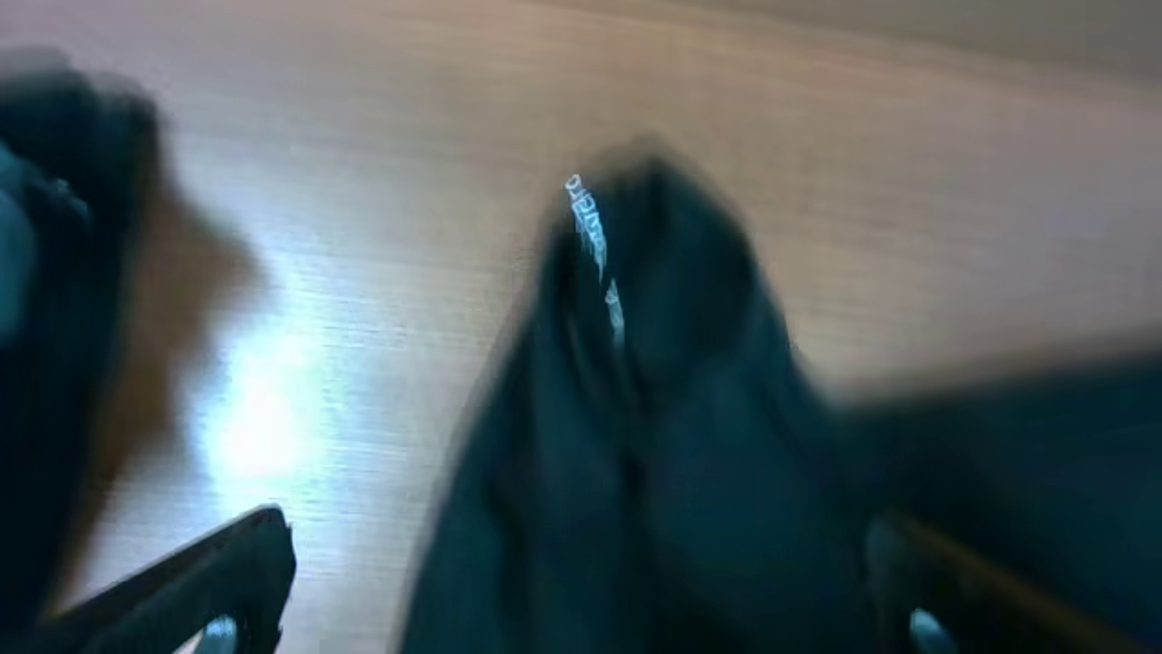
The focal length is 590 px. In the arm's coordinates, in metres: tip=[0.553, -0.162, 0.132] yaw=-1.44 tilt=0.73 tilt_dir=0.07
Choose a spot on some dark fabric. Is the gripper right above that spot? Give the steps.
Dark fabric: pixel (69, 129)
Going straight down, the gripper lands at: (556, 512)
Gap right in the image ≈ -0.200 m
Gap up in the image ≈ 0.144 m
Image right, in the arm's axes = (cos(yaw), sin(yaw)) = (cos(-1.44), sin(-1.44)) = (0.130, -0.991)
Image up, in the arm's axes = (-sin(yaw), cos(yaw)) = (0.991, 0.130)
Move = gap right × image right + gap up × image up = -0.200 × (0.130, -0.991) + 0.144 × (0.991, 0.130) = (0.117, 0.217) m
Target = tip + move = (0.553, -0.162) + (0.117, 0.217) = (0.670, 0.055) m
Distance to move = √(0.117² + 0.217²) = 0.247 m
Lined up (within 0.02 m)? 0.247 ≥ 0.02, so no
